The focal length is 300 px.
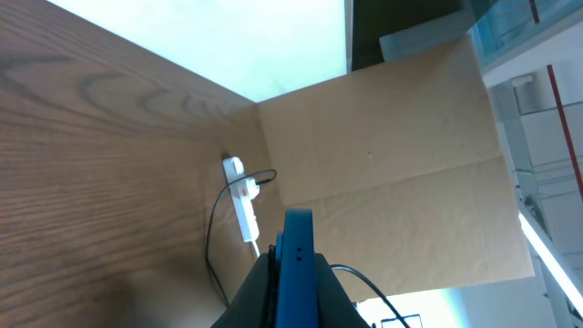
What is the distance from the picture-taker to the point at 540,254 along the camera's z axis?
2632mm

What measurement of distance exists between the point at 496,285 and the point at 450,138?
2.983 meters

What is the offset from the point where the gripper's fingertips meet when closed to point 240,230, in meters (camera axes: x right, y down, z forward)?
(-0.127, 0.125, 0.623)

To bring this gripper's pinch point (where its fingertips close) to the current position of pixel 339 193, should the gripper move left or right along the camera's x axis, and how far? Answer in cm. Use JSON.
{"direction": "right", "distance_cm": 16.4}

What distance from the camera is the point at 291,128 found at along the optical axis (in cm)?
109.3

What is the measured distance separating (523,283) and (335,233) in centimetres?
311.4

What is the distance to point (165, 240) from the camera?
1.456 feet

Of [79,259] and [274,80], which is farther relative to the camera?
[274,80]

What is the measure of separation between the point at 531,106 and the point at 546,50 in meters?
0.718

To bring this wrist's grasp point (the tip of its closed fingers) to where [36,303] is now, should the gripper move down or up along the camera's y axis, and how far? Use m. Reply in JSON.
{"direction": "down", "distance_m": 0.089}

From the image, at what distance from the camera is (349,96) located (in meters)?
1.040

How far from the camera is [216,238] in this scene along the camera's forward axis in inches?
23.46

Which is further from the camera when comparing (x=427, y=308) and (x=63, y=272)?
(x=427, y=308)

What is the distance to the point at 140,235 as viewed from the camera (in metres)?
0.398

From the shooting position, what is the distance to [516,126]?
8.949ft

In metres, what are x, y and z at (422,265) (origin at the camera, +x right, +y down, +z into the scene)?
(0.439, 0.347, 1.008)

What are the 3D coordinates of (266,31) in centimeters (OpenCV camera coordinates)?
(-5.1, -24.5, 54.3)

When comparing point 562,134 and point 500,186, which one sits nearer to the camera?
point 500,186

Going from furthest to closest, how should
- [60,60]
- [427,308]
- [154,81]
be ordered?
[427,308], [154,81], [60,60]

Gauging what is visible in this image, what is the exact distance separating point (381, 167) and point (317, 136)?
0.817ft

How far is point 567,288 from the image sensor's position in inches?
97.09

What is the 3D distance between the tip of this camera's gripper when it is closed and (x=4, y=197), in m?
0.296

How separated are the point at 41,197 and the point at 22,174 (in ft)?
0.087

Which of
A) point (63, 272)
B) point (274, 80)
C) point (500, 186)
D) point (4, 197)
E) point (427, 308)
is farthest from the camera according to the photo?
point (427, 308)

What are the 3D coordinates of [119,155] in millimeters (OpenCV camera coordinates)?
(-236, -12, 398)

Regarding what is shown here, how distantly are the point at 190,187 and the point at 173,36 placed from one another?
0.264 metres

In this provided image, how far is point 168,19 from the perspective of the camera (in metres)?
0.441
